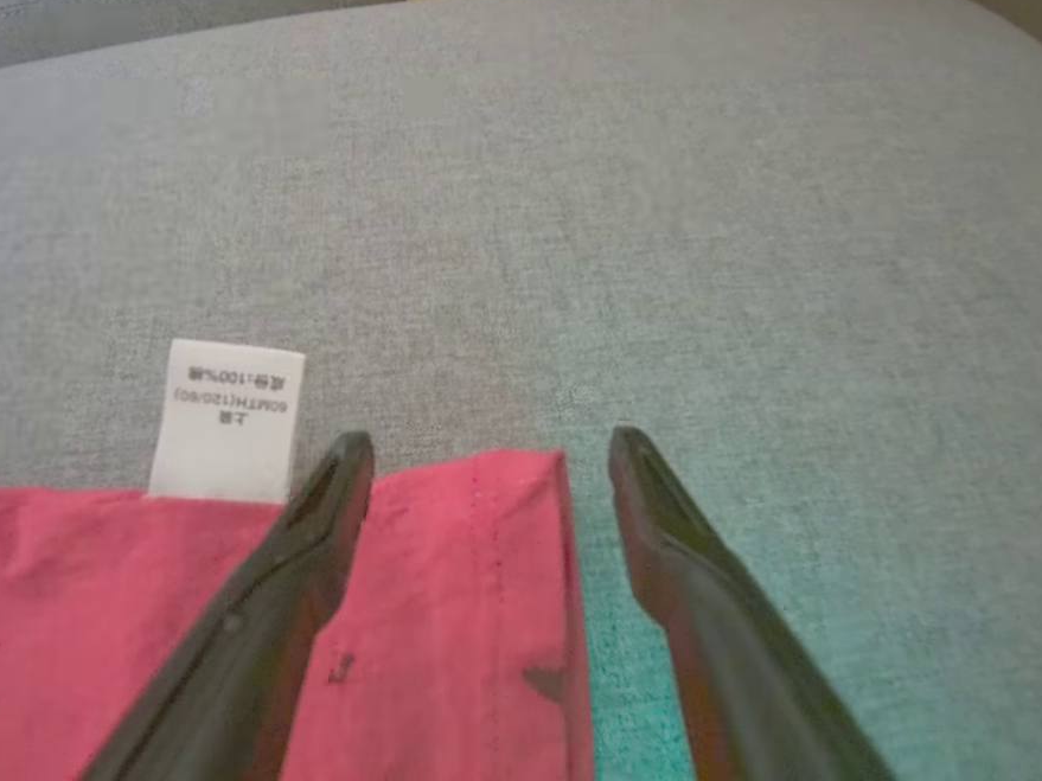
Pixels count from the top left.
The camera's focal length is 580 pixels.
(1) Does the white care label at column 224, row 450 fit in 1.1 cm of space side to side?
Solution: no
